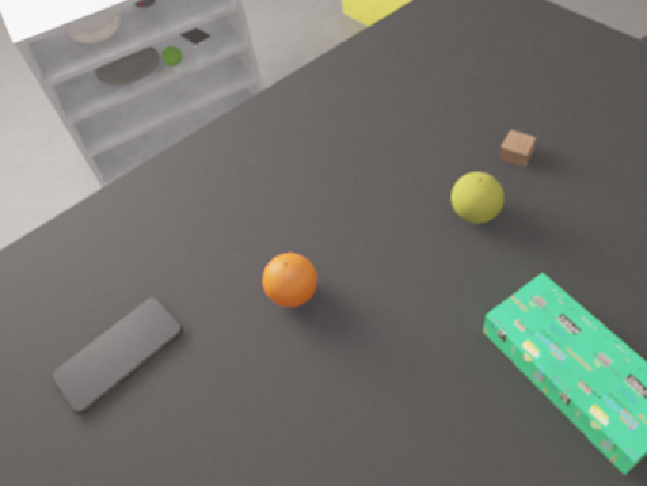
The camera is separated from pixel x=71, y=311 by 75 cm.
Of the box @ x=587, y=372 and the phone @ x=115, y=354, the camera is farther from the phone.
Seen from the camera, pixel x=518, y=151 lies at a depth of 78 cm.
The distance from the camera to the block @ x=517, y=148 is 78 cm.
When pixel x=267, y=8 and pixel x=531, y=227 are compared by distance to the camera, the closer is pixel x=531, y=227.
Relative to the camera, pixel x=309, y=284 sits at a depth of 68 cm.
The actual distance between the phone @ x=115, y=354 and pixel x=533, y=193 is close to 55 cm.
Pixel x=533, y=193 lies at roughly 77 cm from the camera.
